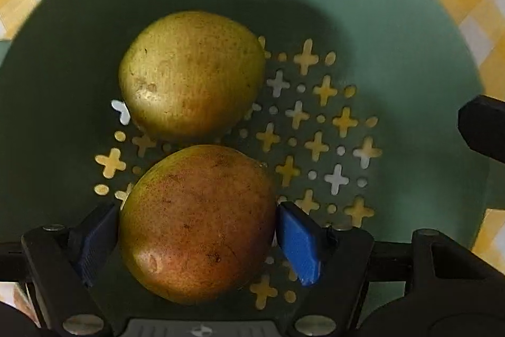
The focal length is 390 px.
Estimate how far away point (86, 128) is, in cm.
19.2
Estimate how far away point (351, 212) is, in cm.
19.0
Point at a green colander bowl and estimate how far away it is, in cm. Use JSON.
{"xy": [52, 60], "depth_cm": 16.4}
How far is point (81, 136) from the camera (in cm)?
18.7
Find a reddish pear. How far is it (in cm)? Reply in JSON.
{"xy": [199, 218], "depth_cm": 12.1}
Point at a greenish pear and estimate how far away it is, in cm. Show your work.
Pixel: (192, 74)
Edges: (144, 131), (237, 22)
Apparent span = sqrt((237 - 144)**2 + (131 - 22)**2) = 143 px
True span ~ 6.4 cm
Depth = focal length * true span / apparent span = 390 * 6.4 / 143 = 17.5 cm
